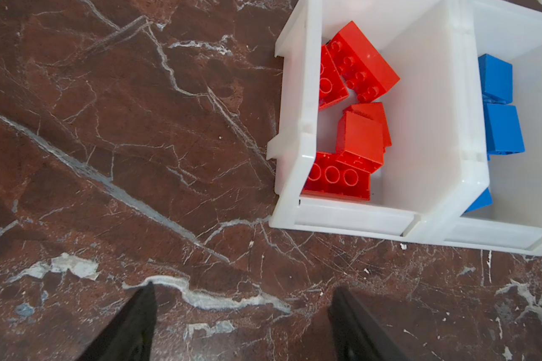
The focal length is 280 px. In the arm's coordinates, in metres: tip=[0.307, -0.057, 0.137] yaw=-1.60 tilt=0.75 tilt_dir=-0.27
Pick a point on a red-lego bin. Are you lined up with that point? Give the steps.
Red-lego bin: at (295, 136)
Going straight down, the gripper lands at: (206, 257)
Offset right in the image ≈ 0.045 m
Offset up in the image ≈ 0.071 m
Image right, in the arm's axes = (cos(yaw), sin(yaw)) = (cos(-1.60), sin(-1.60)) = (-0.029, -1.000)
Image up, in the arm's axes = (-sin(yaw), cos(yaw)) = (1.000, -0.029)
Move = offset right × image right + offset up × image up = 0.045 × (-0.029, -1.000) + 0.071 × (1.000, -0.029) = (0.070, -0.047) m
Target = tip + move = (0.307, -0.057) + (0.070, -0.047) = (0.377, -0.104) m
Length of the move = √(0.070² + (-0.047)²) = 0.084 m
Lined up (within 0.02 m)? 0.084 ≥ 0.02, so no
